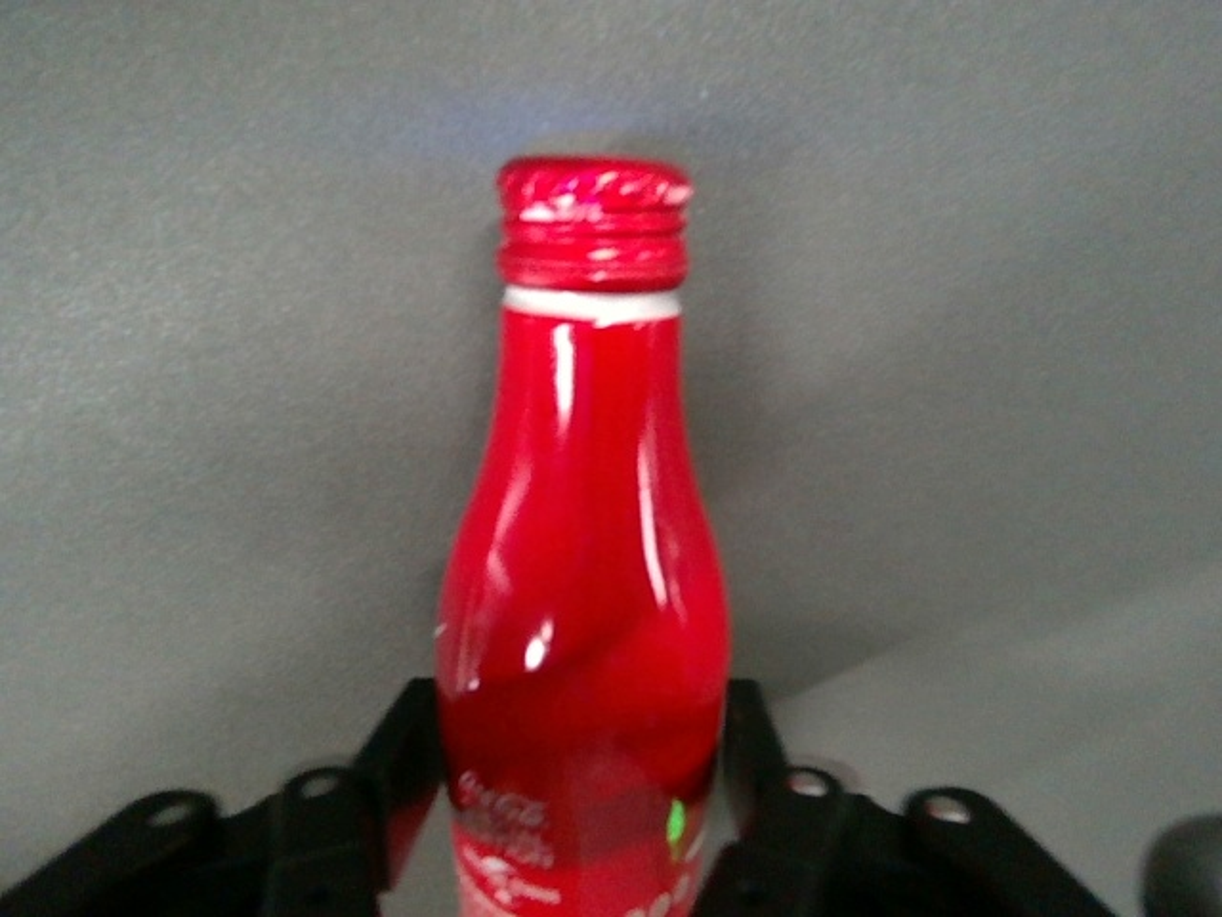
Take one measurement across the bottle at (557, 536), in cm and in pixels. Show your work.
Real size ~ 4.3 cm
Edge pixels: (459, 536), (711, 536)
Size in the image = 711 - 459 = 252 px
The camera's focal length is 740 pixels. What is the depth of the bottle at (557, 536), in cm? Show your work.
Distance = focal length * real size / size in the image = 740 * 4.3 / 252 = 12.6 cm
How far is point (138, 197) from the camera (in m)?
0.122
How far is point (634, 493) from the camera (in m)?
0.117
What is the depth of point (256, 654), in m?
0.151
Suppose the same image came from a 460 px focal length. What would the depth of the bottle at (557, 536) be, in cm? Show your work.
Distance = focal length * real size / size in the image = 460 * 4.3 / 252 = 7.8 cm
